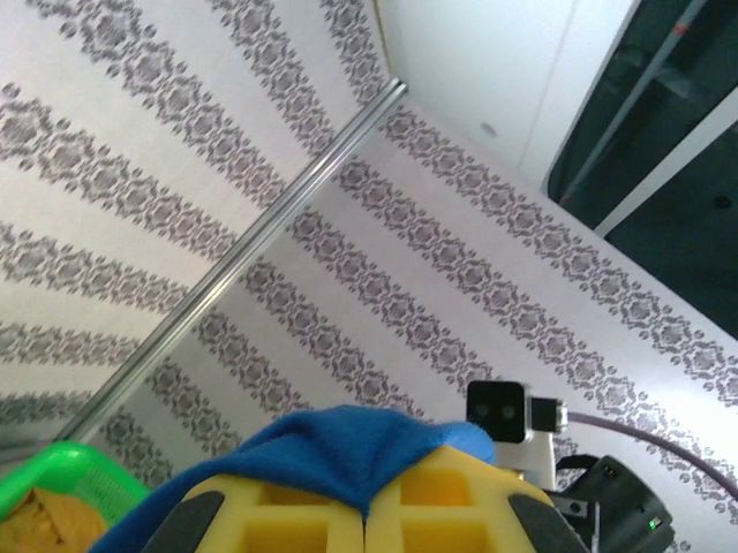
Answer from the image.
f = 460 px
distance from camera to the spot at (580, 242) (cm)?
Estimated at 78 centimeters.

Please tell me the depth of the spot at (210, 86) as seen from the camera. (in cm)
The depth is 58 centimeters.

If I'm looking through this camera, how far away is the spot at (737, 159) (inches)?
Depth: 94 inches.

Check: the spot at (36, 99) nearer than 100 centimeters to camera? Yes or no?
yes

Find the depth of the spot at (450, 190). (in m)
The camera is 0.83 meters from the spot at (450, 190).

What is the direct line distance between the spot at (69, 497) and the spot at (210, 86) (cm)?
They're about 64 centimeters apart.

